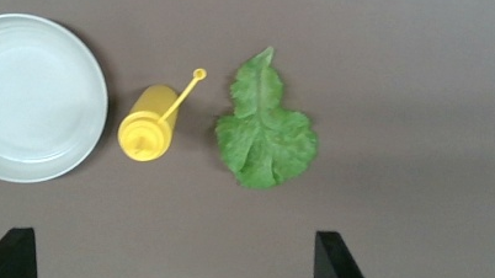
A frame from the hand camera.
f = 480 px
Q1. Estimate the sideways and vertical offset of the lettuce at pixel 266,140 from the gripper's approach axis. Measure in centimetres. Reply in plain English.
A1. The sideways and vertical offset from the gripper's axis to the lettuce at pixel 266,140 is 8.0 cm right and 7.1 cm down.

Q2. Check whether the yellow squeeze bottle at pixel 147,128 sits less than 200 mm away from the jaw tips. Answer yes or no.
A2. no

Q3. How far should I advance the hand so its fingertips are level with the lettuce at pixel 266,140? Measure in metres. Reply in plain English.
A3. Only counting the approach direction, the lettuce at pixel 266,140 is forward of the fingertip plane by 0.397 m.

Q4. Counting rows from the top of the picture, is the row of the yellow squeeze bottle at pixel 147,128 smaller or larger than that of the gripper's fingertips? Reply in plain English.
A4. The row number is smaller for the yellow squeeze bottle at pixel 147,128.

